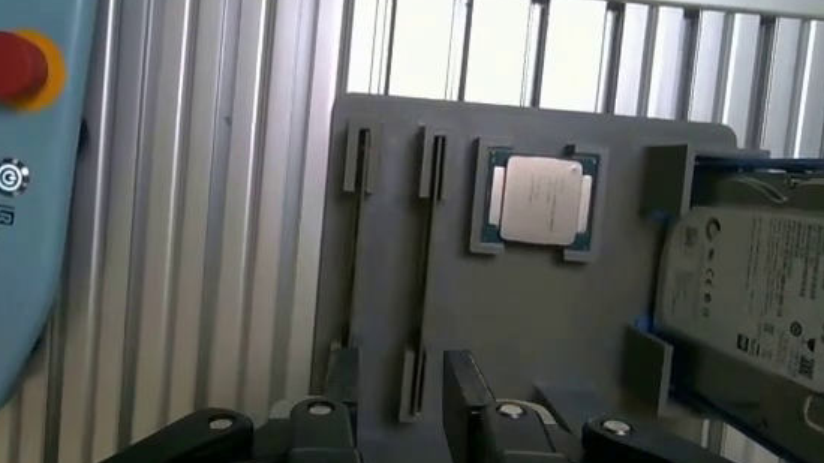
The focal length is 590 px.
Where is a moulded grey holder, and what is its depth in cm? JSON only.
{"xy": [406, 292], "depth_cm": 30.7}
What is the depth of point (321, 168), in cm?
31.2
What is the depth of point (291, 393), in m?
0.315
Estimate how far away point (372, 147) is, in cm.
28.6
